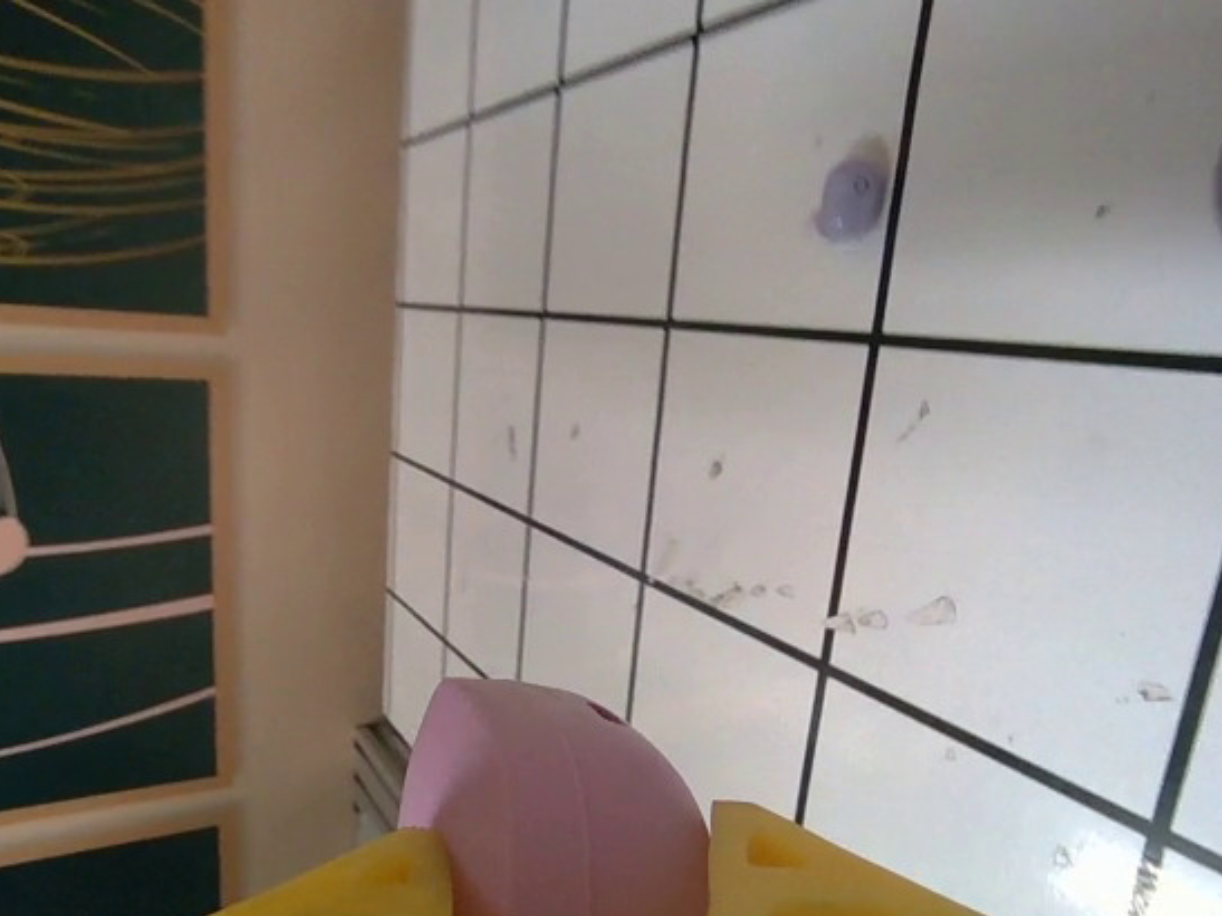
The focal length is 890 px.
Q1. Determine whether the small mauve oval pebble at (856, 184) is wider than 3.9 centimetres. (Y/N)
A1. N

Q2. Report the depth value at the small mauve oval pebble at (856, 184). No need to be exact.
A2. About 24 centimetres from the camera.

